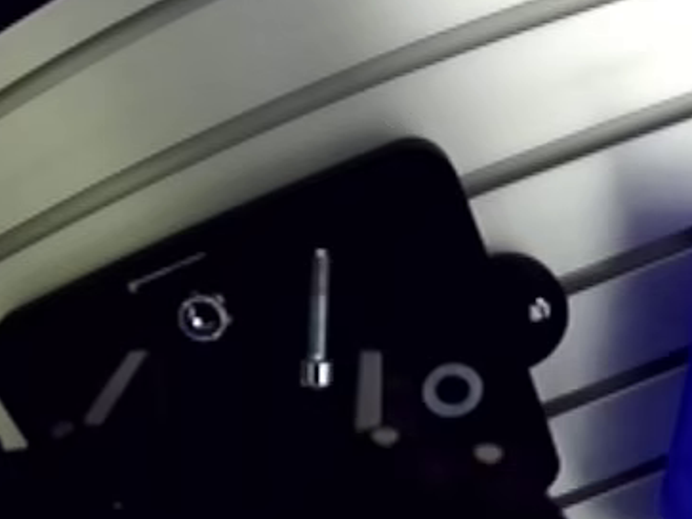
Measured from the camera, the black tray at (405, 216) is 9.8 inches away.
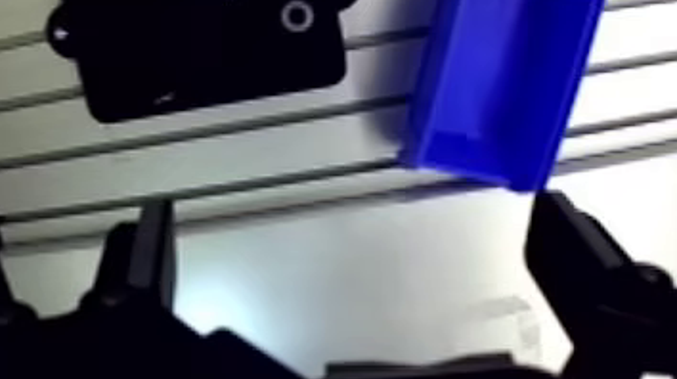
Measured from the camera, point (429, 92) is 19.8 inches away.
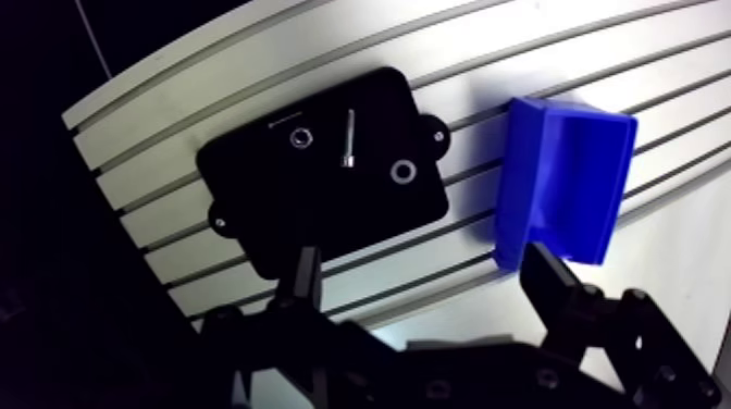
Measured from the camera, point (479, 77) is 13.9 inches away.
